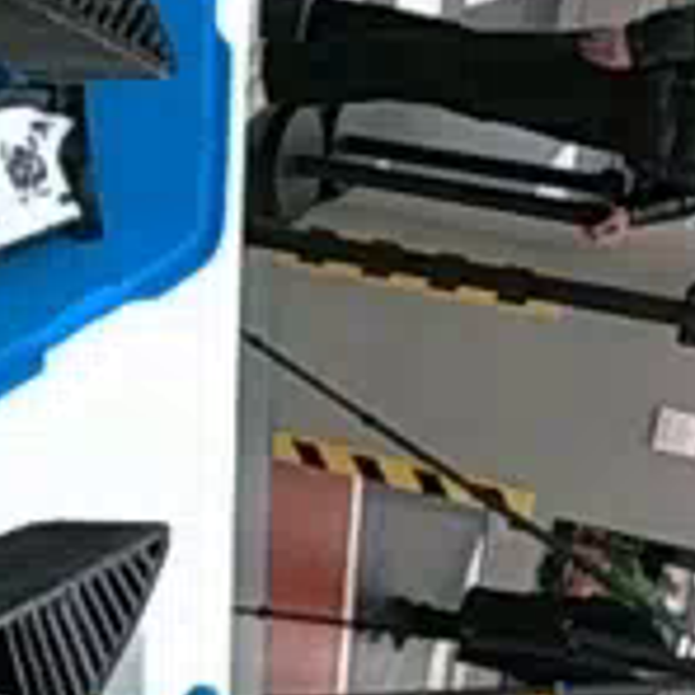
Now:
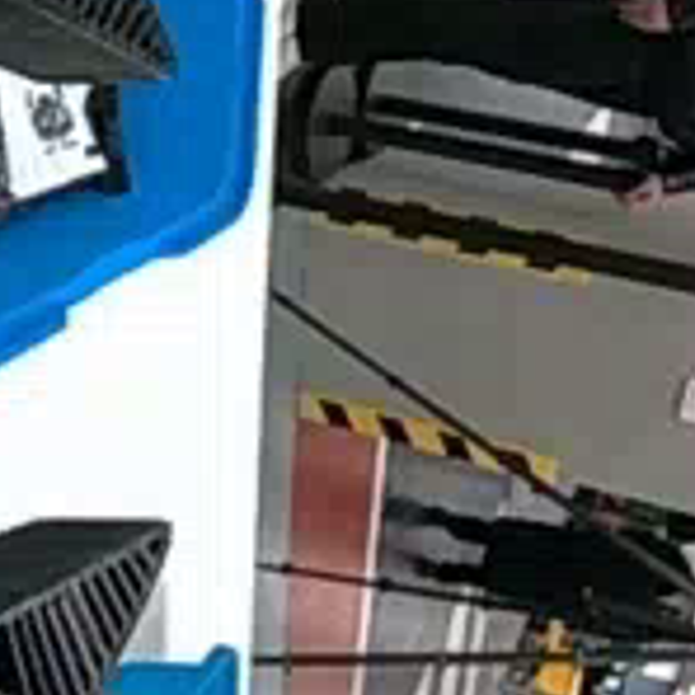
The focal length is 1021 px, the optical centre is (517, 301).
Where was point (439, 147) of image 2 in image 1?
[406, 185]
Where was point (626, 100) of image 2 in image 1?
[591, 136]
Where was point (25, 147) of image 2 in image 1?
[1, 197]
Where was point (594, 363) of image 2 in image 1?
[566, 396]
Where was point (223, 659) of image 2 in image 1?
out of view
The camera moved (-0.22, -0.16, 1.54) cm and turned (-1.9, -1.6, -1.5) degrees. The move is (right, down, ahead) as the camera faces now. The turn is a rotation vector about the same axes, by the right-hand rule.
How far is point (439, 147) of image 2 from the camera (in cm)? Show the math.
In image 1: (406, 185)
Lens distortion: small
Corrected for the turn = (406, 185) rotated by (1.9, 1.6, 1.5) degrees = (438, 148)
Shift in x = 438 - 439 = -1 px, too small to triangulate
Depth by eye ≈ 270.5 cm
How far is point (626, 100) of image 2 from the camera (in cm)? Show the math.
In image 1: (591, 136)
Lens distortion: small
Corrected for the turn = (591, 136) rotated by (1.9, 1.6, 1.5) degrees = (625, 103)
Shift in y = 103 - 100 = 3 px, too small to triangulate
Depth by eye ≈ 242.0 cm
